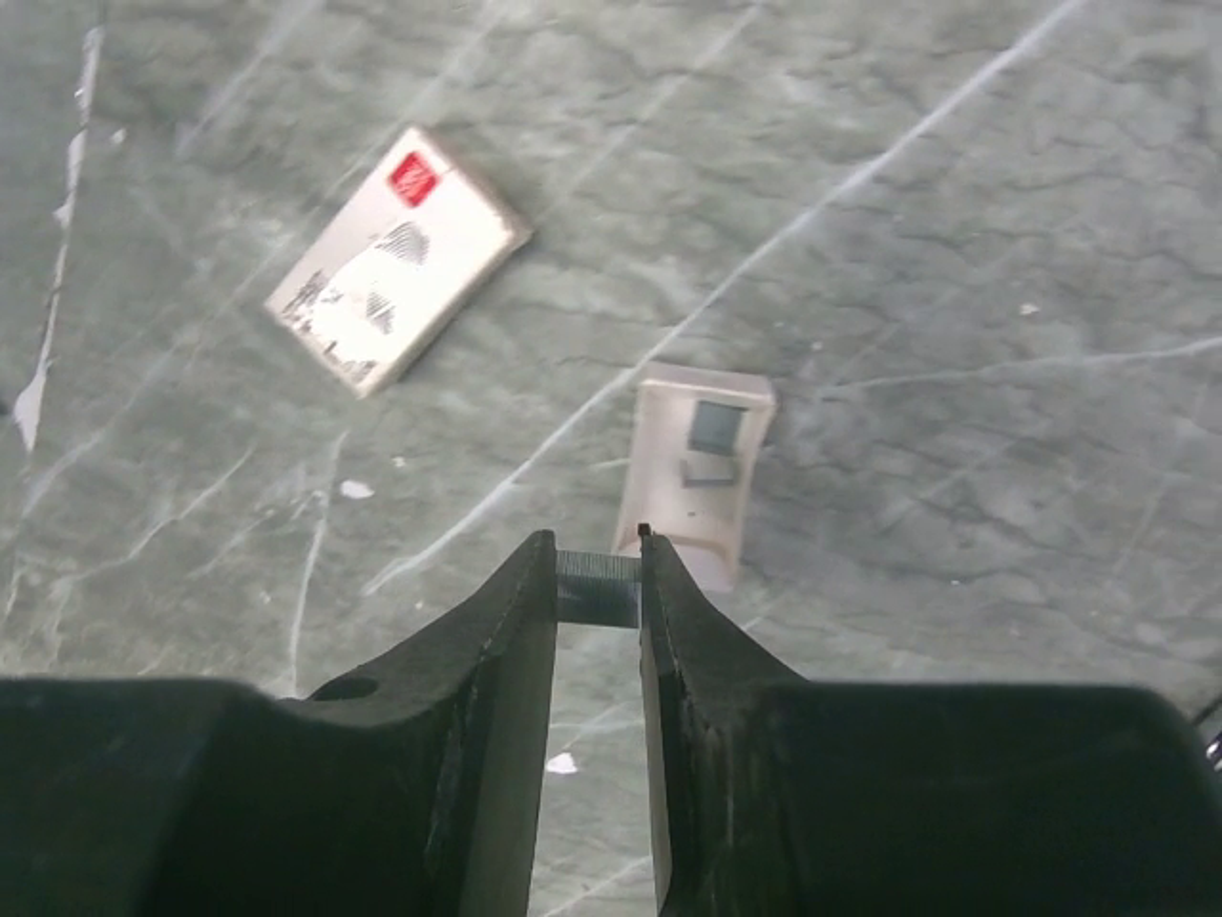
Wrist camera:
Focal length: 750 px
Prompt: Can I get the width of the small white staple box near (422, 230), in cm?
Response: 3.1

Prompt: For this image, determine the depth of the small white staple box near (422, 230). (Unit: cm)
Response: 15.4

